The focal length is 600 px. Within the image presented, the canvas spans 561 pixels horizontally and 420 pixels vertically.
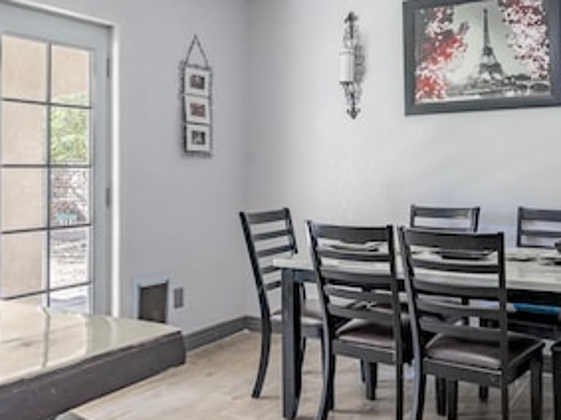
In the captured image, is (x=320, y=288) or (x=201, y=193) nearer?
(x=320, y=288)

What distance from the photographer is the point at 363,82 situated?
13.1ft

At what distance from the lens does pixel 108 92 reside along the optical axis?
373cm

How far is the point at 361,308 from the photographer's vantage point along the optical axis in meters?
2.90

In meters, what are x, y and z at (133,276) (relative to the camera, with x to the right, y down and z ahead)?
(-0.84, 0.38, 3.86)

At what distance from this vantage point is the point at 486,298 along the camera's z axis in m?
2.25

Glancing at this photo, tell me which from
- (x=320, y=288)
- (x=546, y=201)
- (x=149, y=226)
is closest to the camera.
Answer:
(x=320, y=288)

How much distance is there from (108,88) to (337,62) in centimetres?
146

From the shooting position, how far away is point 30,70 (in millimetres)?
3363

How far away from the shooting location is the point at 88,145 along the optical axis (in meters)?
3.67

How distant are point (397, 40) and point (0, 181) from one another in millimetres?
2390

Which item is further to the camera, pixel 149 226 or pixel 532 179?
pixel 149 226

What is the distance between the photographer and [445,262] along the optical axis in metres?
2.32

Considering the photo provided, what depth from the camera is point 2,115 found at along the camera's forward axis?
3.25 metres

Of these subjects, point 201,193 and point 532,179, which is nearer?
point 532,179

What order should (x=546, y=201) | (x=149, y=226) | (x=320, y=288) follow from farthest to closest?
(x=149, y=226)
(x=546, y=201)
(x=320, y=288)

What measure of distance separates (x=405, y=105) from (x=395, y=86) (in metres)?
0.16

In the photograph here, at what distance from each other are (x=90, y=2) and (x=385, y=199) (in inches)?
82.5

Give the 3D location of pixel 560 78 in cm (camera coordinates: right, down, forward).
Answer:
(160, -75, 320)

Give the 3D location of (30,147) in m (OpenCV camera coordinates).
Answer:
(-1.26, -0.34, 3.40)

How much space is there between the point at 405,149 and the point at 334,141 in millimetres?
549

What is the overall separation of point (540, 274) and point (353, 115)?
2007 millimetres

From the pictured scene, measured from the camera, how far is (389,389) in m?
3.29
